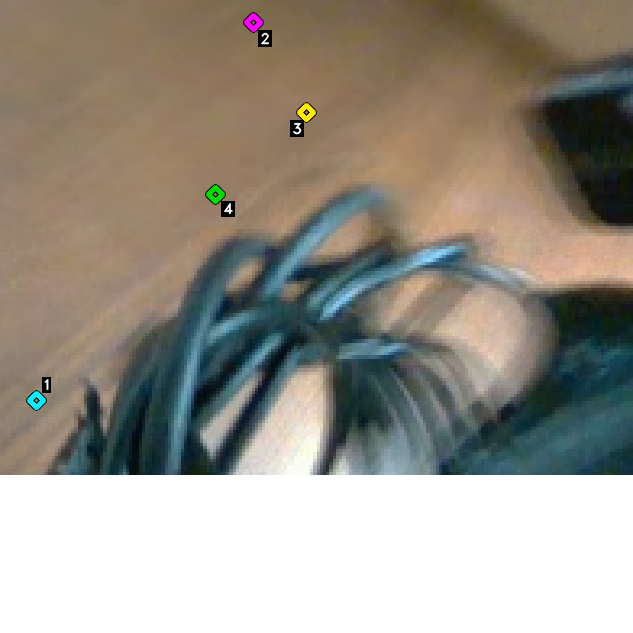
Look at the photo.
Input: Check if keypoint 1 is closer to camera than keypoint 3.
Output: yes
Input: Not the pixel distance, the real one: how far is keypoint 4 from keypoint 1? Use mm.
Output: 177 mm
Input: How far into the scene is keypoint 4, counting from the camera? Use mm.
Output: 454 mm
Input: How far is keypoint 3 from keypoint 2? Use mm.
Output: 97 mm
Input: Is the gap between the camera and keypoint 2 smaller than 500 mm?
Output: no
